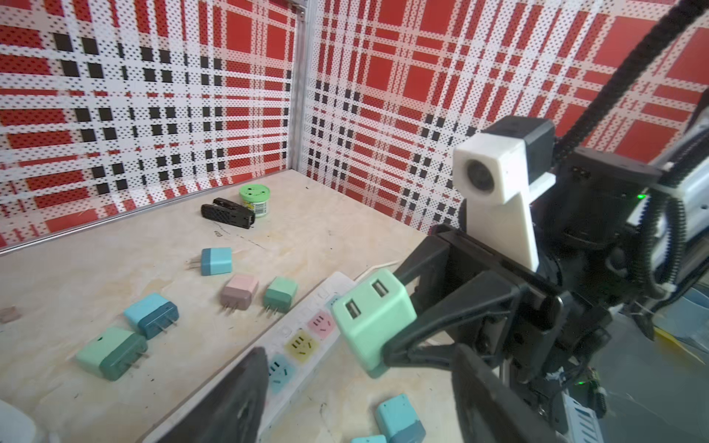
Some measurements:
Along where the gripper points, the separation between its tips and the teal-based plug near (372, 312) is 32 mm.
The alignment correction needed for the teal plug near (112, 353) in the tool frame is 271 mm to the left and 158 mm down.
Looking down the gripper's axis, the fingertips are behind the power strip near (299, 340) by 166 mm.
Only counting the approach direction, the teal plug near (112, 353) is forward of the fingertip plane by 125 mm.
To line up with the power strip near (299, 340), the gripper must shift left.
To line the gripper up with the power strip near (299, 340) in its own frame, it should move 77 mm to the left and 193 mm down.
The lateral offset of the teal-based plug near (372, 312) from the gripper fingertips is 8 mm to the right.
